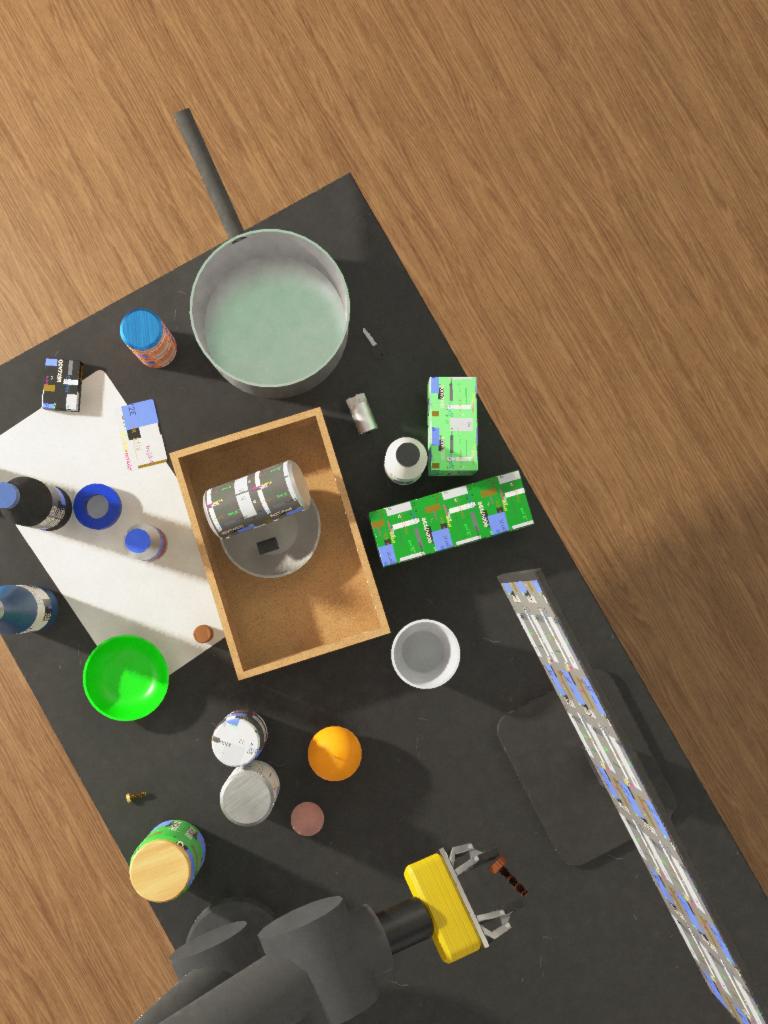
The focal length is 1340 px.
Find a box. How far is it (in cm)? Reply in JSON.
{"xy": [62, 385], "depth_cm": 175.6}
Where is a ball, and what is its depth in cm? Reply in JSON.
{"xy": [307, 819], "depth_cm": 170.6}
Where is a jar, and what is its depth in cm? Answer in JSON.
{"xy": [167, 861], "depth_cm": 160.3}
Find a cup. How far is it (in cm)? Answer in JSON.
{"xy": [425, 654], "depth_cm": 176.0}
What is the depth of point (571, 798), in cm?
174.6
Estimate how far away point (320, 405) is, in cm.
178.2
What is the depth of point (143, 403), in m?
1.777
